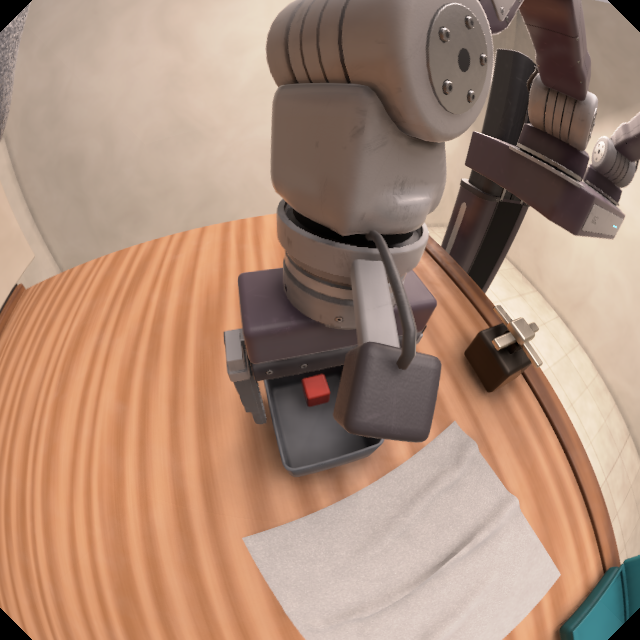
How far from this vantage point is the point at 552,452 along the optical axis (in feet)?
0.795

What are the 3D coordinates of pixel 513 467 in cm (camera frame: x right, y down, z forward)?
(26.1, 19.9, 24.1)

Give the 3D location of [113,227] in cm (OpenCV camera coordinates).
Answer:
(-143.5, -64.3, 132.0)

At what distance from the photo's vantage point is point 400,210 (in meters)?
0.079

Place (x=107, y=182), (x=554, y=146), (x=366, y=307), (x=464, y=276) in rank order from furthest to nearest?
1. (x=107, y=182)
2. (x=464, y=276)
3. (x=554, y=146)
4. (x=366, y=307)

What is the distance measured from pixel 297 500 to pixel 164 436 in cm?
18.3

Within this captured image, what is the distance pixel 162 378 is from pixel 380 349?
36.3cm

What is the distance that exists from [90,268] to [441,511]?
0.888 meters

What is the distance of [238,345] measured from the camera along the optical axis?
0.504 ft

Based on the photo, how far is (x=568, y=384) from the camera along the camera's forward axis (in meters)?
1.092

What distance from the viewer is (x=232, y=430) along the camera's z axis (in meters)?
0.283

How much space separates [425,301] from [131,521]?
0.386 m

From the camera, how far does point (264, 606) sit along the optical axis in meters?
0.144

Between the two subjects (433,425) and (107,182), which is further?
(107,182)

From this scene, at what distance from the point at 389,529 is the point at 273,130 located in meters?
0.334

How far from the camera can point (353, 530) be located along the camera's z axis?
210 millimetres

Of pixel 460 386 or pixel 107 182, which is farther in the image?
pixel 107 182

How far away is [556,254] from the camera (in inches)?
55.38

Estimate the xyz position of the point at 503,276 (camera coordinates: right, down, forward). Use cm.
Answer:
(152.2, -36.1, 175.7)

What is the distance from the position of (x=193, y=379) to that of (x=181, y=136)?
1527 millimetres

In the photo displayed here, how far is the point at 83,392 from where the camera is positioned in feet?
0.938

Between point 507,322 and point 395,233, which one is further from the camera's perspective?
point 507,322

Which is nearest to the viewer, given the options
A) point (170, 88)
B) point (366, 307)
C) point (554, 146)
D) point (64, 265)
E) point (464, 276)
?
point (366, 307)
